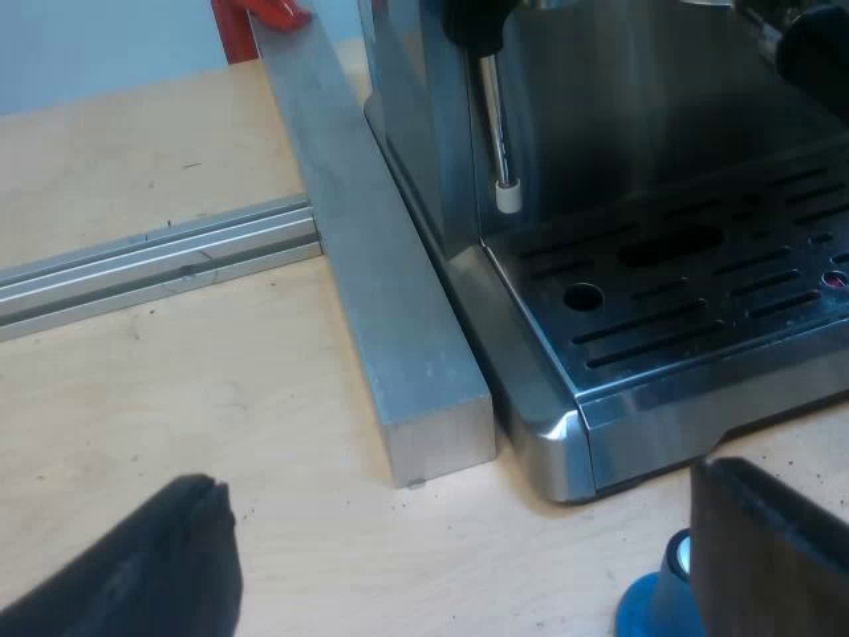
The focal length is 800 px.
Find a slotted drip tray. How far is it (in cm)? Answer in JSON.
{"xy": [705, 292], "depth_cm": 38.0}
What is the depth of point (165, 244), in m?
0.497
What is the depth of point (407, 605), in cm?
34.7
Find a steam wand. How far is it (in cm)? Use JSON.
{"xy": [496, 133], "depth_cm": 38.1}
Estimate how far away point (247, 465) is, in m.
0.407
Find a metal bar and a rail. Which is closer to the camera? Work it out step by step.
Metal bar: at (385, 305), depth ≈ 40.3 cm
Rail: at (146, 264), depth ≈ 48.7 cm
Compare the depths: 40.3 < 48.7
Answer: metal bar
